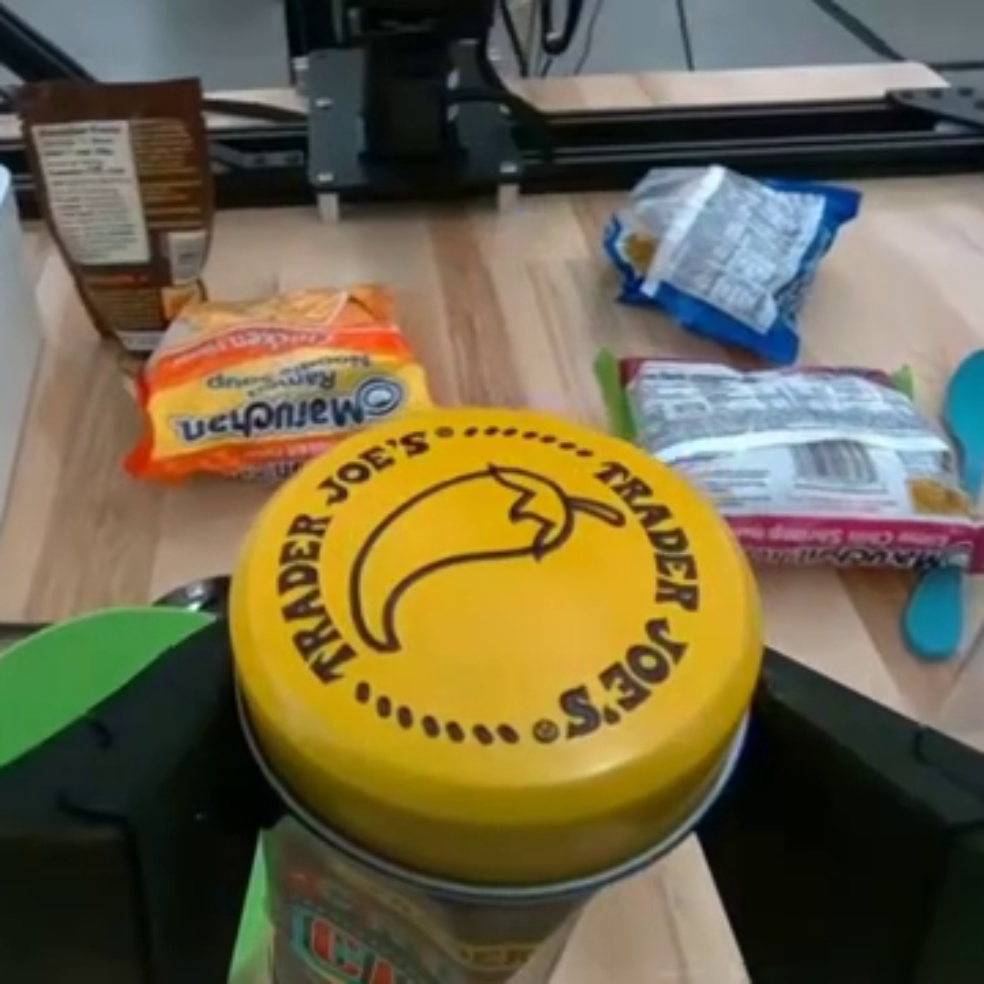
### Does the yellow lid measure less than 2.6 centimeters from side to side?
No.

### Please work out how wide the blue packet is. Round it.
Maybe 9 centimeters.

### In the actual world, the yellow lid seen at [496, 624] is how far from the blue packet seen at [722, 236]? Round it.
~39 centimeters

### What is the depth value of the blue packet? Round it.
41 centimeters, roughly.

